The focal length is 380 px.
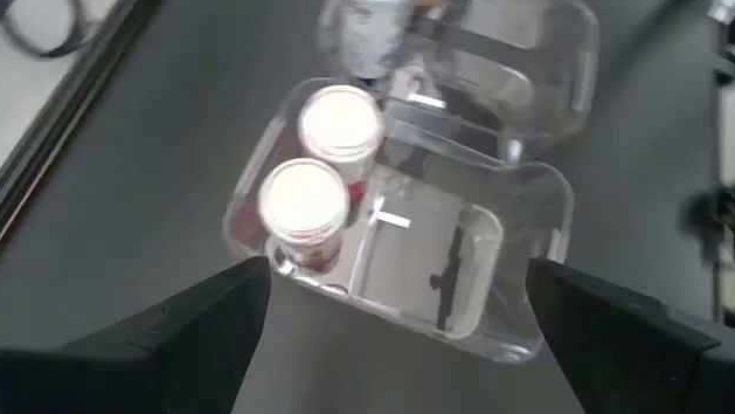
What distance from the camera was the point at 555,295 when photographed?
0.305ft

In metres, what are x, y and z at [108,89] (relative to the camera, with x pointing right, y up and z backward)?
(-0.281, 0.127, -0.410)

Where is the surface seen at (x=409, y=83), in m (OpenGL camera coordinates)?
(0.050, 0.146, -0.450)

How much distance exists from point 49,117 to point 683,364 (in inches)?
19.94

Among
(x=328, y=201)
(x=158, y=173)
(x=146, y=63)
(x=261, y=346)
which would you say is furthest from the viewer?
(x=146, y=63)

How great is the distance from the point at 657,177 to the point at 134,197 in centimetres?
58.5

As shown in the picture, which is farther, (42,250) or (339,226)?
(42,250)

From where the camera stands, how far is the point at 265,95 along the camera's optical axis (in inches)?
16.79

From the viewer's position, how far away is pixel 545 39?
47.2 centimetres

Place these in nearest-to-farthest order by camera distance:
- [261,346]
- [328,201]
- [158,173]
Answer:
[328,201], [261,346], [158,173]

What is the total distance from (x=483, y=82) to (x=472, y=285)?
247mm

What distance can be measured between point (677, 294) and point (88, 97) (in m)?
0.67

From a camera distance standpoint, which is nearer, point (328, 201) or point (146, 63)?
point (328, 201)

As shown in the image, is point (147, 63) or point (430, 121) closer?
point (430, 121)

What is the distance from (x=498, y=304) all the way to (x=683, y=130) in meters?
0.34

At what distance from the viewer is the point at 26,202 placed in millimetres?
363

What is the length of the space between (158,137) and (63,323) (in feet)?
0.64

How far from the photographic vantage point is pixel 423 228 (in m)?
0.40

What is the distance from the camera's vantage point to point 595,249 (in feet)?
1.35

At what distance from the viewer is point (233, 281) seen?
0.09m

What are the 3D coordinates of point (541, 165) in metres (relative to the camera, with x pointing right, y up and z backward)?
(0.168, 0.040, -0.364)

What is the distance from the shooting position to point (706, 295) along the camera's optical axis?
408 millimetres

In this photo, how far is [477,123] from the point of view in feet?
1.45
